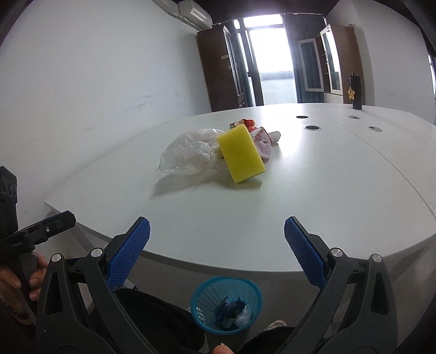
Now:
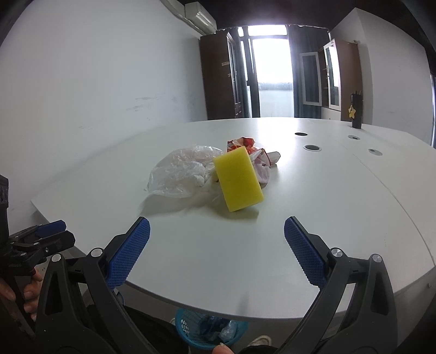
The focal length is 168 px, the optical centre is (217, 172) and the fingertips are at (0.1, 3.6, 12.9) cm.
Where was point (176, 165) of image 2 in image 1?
[184, 146]
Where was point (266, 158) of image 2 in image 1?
[266, 136]
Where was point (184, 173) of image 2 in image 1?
[191, 152]
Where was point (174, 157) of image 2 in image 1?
[181, 140]
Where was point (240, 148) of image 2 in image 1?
[240, 126]
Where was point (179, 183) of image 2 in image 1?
[188, 161]
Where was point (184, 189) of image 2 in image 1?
[192, 166]
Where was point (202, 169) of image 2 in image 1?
[207, 147]
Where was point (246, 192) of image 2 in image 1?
[248, 164]
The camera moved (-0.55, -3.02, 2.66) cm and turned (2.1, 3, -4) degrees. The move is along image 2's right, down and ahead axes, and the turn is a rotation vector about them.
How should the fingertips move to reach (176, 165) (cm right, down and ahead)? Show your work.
In image 1: (184, 146)
Lens distortion: small
With the camera's turn undone = (184, 146) rotated by (-2.1, -3, 4) degrees = (177, 149)
Disparity in y = 149 − 165 = -16 px
Pixels from centre = 149 − 172 = -23 px
Depth = (focal length × move down − pixels from centre × move ahead) ÷ disparity = (168 × (-3.02) − (-23) × 2.66) ÷ (-16) = (-507.36 − (-61.18)) ÷ (-16) = -446.18 ÷ (-16) = 27.9 cm
Right of the camera = (x − centre x) × depth ÷ focal length = (176 − 217) × 27.9 ÷ 168 = -6.8 cm
Down from the camera = (y − centre y) × depth ÷ focal length = (165 − 172) × 27.9 ÷ 168 = -1.2 cm
Offset = (right, down, depth) − fingertips = (-6.8, -1.2, 27.9) − (0.1, 3.6, 12.9) = (-6.9, -4.8, 15.0) cm
Between the fingers? no
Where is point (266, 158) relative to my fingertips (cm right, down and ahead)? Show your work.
In image 1: (266, 136)
Lens distortion: too large to triangulate
Depth ≈ 33.6 cm
Right of the camera ≈ 10.2 cm
Down from the camera ≈ -3.0 cm
Offset = (right, down, depth) − fingertips = (10.2, -3.0, 33.6) − (0.1, 3.6, 12.9) = (10.1, -6.6, 20.7) cm
Between the fingers? no
